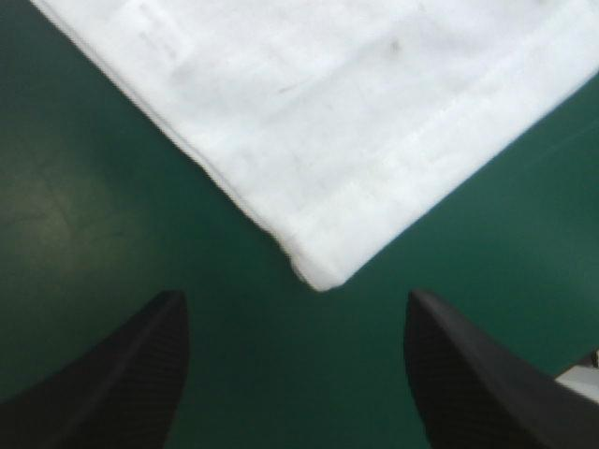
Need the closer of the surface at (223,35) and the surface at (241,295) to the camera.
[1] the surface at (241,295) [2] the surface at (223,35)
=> [2] the surface at (223,35)
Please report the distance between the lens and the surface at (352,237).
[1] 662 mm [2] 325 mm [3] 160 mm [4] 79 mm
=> [3] 160 mm
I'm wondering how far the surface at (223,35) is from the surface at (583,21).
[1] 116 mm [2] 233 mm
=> [1] 116 mm
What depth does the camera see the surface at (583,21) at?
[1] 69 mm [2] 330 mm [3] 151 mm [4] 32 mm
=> [3] 151 mm
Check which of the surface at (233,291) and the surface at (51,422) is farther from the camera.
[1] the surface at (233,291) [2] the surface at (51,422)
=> [1] the surface at (233,291)
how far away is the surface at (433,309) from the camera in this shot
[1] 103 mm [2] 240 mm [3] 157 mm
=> [1] 103 mm
